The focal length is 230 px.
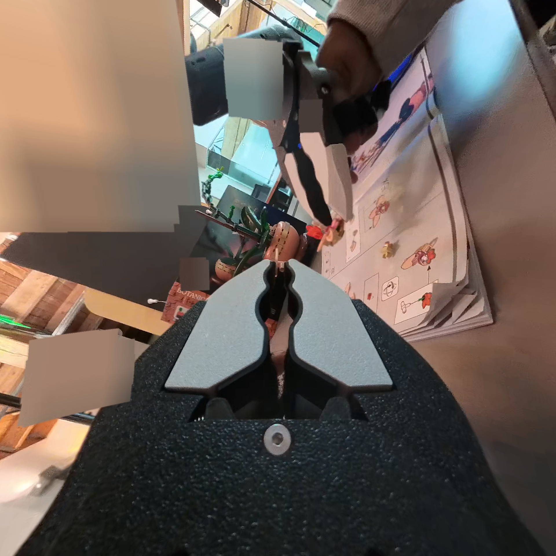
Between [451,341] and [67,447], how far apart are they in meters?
6.87

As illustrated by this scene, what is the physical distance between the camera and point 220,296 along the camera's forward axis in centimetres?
9.8

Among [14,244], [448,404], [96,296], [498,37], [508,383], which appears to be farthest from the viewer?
[14,244]

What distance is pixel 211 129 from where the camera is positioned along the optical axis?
4.98m

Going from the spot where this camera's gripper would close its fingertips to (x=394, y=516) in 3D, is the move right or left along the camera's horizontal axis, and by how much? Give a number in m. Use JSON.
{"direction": "right", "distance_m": 0.020}

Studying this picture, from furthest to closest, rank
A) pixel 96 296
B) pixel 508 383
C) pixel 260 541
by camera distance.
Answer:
pixel 96 296 → pixel 508 383 → pixel 260 541

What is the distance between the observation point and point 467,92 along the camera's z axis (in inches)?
7.13

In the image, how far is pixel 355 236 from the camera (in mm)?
258

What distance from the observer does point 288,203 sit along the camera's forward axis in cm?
316.7

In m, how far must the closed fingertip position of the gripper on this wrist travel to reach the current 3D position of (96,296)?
0.51

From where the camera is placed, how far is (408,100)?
0.28m

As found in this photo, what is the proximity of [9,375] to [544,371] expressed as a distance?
5.25 meters

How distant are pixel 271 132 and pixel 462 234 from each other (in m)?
0.20

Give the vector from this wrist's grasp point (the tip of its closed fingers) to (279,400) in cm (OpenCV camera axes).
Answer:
(0.1, 14.3, 11.2)

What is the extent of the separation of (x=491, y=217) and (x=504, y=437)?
0.10 meters

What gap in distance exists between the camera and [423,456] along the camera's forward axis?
49 millimetres

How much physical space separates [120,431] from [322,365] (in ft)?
0.17

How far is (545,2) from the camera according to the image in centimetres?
21.1

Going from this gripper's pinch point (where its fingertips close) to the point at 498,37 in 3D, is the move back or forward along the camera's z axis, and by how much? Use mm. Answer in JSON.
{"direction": "forward", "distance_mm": 29}

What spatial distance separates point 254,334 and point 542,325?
104mm

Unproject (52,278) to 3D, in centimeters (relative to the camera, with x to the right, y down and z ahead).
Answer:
(-360.7, 1.2, 373.7)

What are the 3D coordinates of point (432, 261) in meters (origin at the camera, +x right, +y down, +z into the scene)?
(0.094, -0.010, 0.142)

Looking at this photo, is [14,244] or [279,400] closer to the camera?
[279,400]

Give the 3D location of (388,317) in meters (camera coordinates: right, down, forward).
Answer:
(0.075, 0.027, 0.158)

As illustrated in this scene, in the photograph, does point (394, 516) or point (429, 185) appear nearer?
point (394, 516)

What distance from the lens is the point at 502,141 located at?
133 millimetres

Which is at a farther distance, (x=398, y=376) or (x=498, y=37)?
(x=498, y=37)
